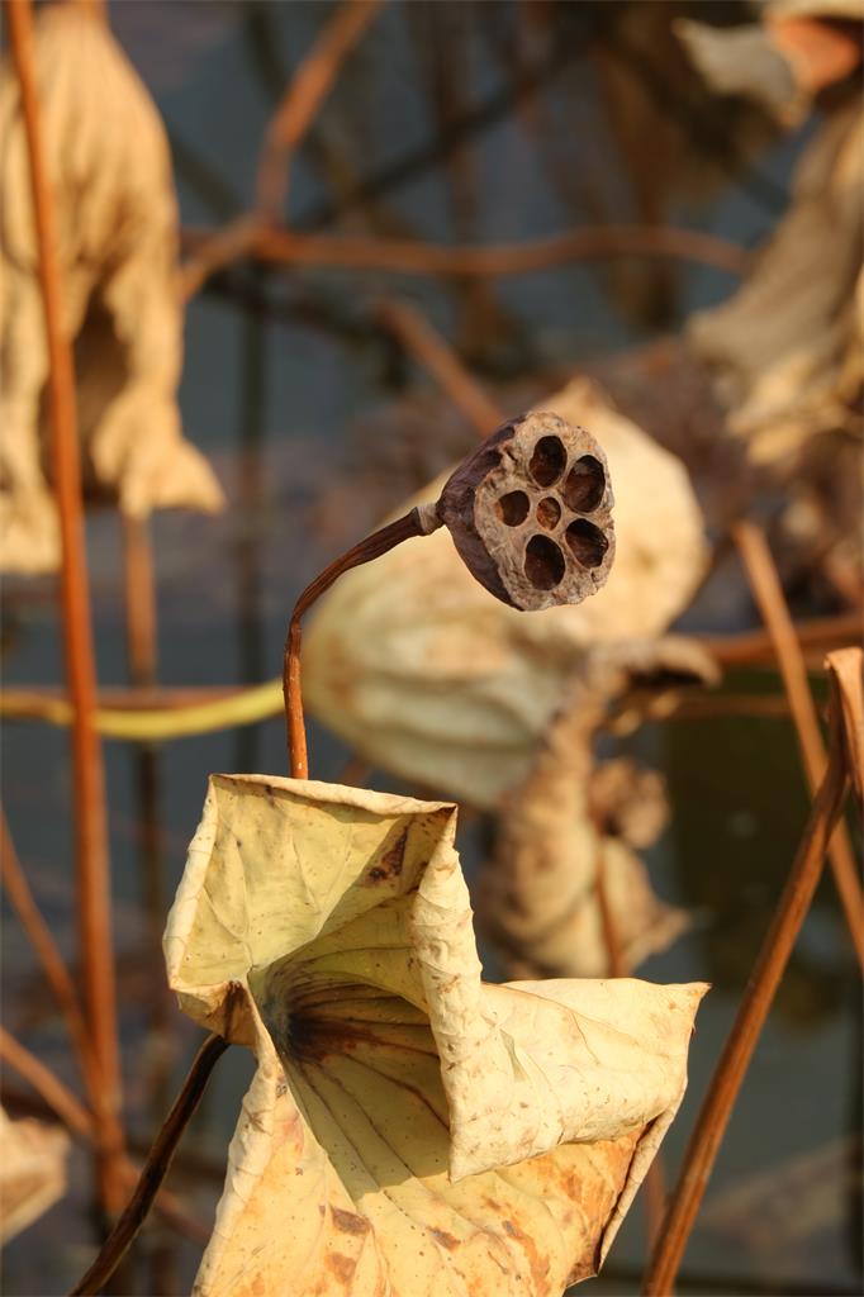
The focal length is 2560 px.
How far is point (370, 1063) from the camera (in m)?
0.923
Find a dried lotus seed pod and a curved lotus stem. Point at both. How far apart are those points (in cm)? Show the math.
Dried lotus seed pod: pixel (533, 512), depth ≈ 84.9 cm
Curved lotus stem: pixel (313, 593), depth ≈ 85.0 cm
Difference across the image ≈ 7.8 cm
Depth difference = 85.0 − 84.9 = 0.1 cm
Straight-line distance = √(difference across the image² + depth difference²) = √(7.8² + 0.1²) = 7.8 cm
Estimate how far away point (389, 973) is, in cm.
90.8
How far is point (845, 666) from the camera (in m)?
0.983
